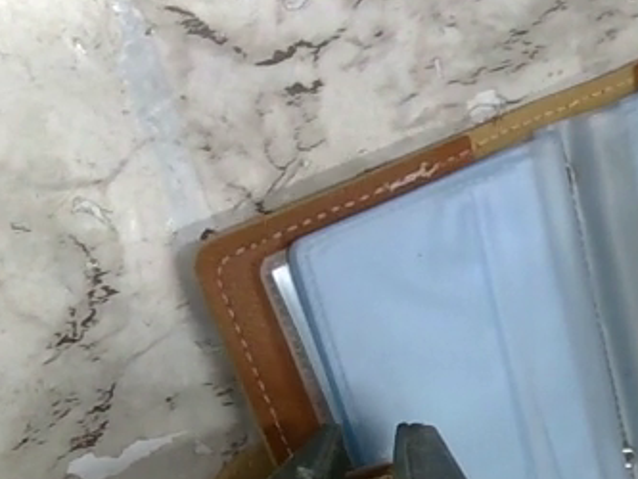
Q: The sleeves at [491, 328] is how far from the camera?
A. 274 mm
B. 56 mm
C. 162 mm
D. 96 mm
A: C
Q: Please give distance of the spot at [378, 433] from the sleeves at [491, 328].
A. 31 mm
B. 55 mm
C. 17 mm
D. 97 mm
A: A
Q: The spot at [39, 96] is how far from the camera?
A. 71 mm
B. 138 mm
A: B
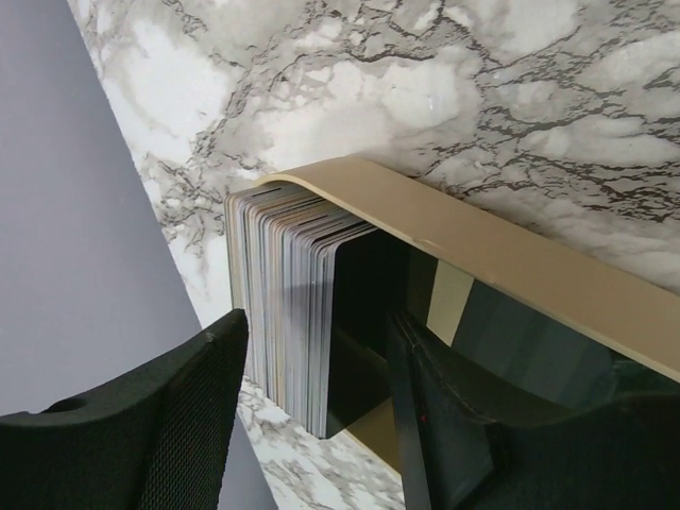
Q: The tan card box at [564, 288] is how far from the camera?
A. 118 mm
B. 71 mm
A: A
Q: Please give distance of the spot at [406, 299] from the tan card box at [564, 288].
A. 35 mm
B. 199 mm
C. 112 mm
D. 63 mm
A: D
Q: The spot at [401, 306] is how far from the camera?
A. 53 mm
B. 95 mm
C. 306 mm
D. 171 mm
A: D
